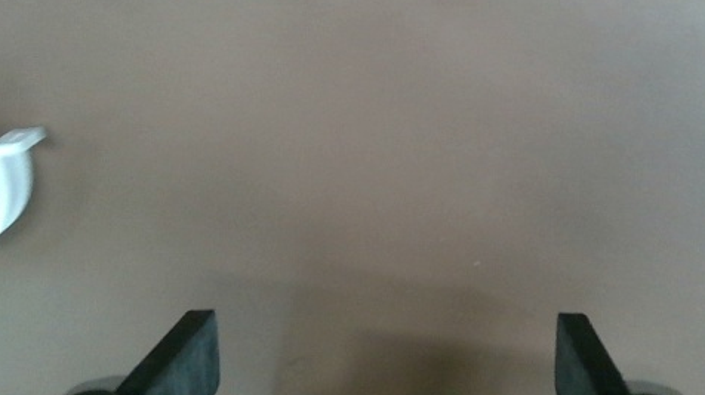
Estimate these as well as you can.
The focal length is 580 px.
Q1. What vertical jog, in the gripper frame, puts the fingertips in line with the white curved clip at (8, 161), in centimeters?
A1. 2.0 cm up

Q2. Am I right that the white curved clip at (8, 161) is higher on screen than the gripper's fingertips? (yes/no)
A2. yes

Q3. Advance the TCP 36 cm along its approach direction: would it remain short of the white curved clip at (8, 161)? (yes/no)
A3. no

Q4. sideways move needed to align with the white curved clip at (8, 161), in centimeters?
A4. 26.6 cm left

